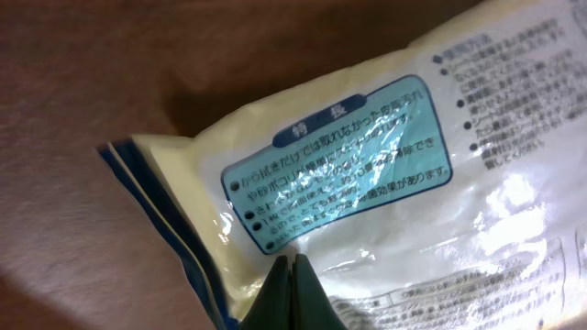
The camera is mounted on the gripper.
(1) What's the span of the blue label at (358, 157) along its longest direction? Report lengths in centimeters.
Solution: That's around 6.0cm.
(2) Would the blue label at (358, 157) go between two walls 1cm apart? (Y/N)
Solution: N
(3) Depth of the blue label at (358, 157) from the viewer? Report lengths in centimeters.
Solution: Its depth is about 8.1cm.
